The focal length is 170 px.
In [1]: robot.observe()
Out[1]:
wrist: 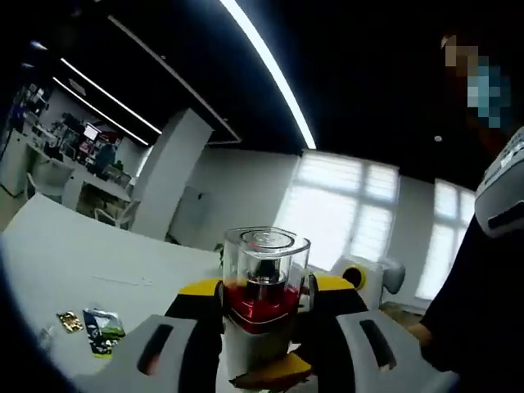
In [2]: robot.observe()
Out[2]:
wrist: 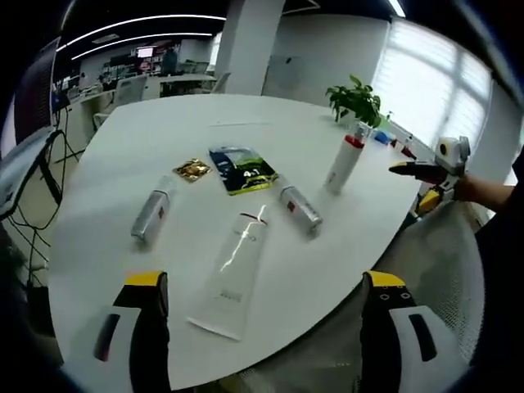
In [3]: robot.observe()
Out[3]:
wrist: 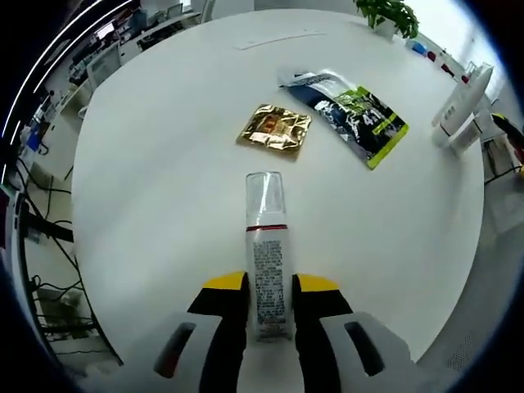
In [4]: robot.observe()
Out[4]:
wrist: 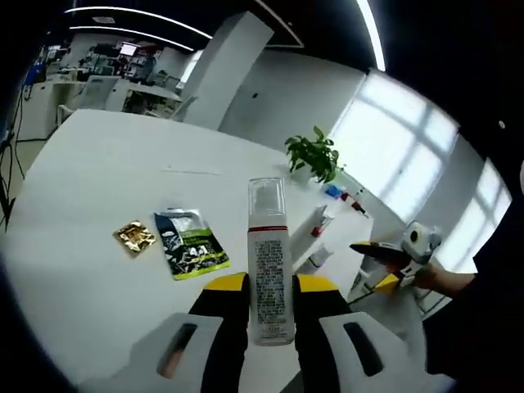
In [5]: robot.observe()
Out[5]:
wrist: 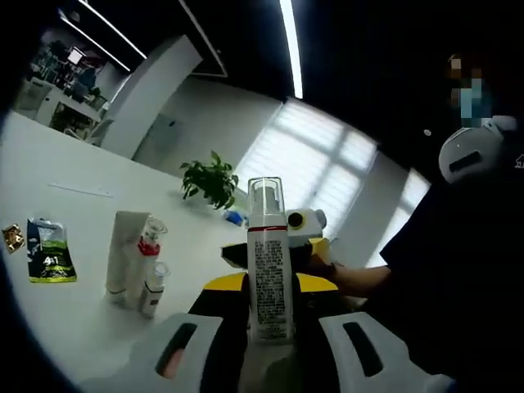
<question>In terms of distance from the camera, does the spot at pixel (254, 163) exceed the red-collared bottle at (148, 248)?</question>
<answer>yes</answer>
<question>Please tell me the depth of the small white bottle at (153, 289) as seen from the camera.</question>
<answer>Depth: 0.6 ft.</answer>
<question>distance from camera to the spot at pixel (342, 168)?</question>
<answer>Approximately 7.8 ft.</answer>
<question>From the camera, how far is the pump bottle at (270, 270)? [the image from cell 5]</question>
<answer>0.3 ft from the camera.</answer>
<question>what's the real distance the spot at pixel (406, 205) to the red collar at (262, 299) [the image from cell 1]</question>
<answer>roughly 9.3 ft</answer>
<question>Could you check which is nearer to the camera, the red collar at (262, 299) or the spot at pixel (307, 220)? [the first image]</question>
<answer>The red collar at (262, 299) is closer.</answer>
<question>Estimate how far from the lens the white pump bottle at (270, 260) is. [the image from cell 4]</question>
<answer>About 0.3 ft.</answer>
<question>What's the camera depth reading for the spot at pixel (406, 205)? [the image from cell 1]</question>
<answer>I'd say 6.5 ft.</answer>
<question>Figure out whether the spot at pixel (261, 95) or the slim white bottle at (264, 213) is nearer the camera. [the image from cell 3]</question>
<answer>Going with the slim white bottle at (264, 213).</answer>
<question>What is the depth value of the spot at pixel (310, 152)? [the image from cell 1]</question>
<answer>It's about 9.8 ft away.</answer>
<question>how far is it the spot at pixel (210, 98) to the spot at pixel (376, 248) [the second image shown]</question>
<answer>The distance is about 3.4 ft.</answer>
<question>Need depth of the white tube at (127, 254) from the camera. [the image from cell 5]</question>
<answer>Roughly 0.6 ft.</answer>
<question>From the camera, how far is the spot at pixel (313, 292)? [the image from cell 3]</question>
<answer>Its depth is about 0.3 ft.</answer>
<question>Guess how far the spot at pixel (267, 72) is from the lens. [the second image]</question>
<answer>Estimated at 10.6 ft.</answer>
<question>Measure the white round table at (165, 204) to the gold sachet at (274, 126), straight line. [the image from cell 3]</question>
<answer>Straight line: 0.5 ft.</answer>
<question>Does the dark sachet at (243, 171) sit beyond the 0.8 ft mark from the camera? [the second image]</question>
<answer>yes</answer>
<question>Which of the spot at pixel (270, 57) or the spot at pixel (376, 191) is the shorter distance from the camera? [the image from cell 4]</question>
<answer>The spot at pixel (376, 191), it seems.</answer>
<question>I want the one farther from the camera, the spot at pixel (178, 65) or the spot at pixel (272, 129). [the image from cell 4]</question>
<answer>The more distant is the spot at pixel (178, 65).</answer>
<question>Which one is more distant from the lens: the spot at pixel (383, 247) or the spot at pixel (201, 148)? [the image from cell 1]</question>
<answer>I think the spot at pixel (201, 148).</answer>
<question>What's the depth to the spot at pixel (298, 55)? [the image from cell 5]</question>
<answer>Somewhere near 4.8 ft.</answer>
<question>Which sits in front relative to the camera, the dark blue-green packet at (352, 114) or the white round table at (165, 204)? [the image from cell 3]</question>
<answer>The white round table is closest.</answer>
